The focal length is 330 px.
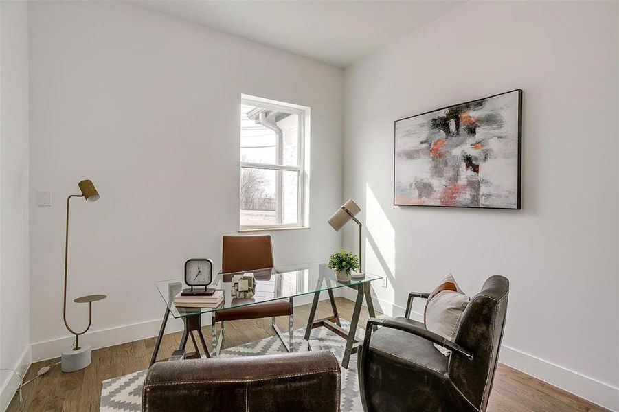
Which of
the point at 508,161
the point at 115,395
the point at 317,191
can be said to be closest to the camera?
the point at 115,395

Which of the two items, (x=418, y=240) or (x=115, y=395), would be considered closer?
(x=115, y=395)

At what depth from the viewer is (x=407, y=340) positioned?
1.77 m

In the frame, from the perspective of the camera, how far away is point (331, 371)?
824 millimetres

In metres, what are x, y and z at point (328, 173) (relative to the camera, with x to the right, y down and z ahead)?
(0.24, -0.40, 4.04)

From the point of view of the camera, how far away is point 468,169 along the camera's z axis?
266 centimetres

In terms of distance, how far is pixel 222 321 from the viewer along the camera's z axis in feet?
7.53

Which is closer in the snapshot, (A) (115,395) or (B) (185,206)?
(A) (115,395)

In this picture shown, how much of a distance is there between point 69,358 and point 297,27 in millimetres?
3296

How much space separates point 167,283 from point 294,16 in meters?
2.49

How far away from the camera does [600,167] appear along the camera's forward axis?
201cm

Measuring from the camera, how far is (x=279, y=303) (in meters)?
2.43

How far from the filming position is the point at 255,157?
3.65 metres

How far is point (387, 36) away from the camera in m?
3.29

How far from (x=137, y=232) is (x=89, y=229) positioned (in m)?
0.35

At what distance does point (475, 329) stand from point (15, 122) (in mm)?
2909

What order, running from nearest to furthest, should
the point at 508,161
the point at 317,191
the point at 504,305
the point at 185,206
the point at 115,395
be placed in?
the point at 504,305 → the point at 115,395 → the point at 508,161 → the point at 185,206 → the point at 317,191

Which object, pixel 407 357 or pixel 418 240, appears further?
pixel 418 240

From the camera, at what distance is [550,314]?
225 centimetres

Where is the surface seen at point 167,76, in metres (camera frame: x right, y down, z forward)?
(-1.28, -1.17, 2.96)

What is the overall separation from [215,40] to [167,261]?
85.3 inches

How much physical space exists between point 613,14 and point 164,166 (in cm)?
338

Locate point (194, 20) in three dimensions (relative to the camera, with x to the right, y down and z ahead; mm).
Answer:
(-1066, -1717, 3021)
